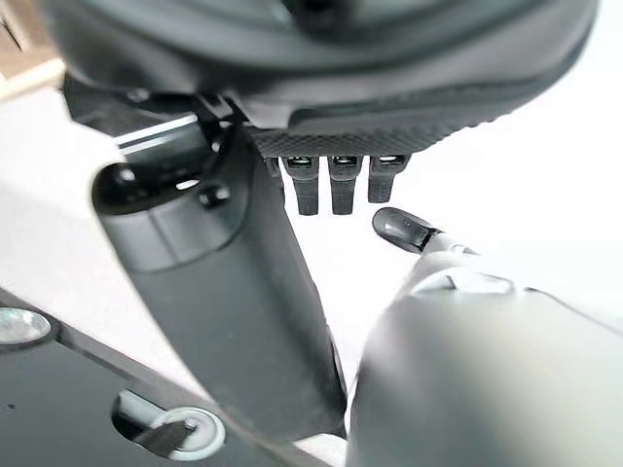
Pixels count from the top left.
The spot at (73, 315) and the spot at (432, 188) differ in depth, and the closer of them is the spot at (432, 188).
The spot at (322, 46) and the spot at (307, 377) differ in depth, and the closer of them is the spot at (322, 46).
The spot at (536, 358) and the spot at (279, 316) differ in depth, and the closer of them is the spot at (279, 316).
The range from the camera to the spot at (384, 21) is 1.7 in.
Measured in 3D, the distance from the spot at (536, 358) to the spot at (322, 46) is 4.5 in.
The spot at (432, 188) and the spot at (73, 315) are 32.4 in apart.
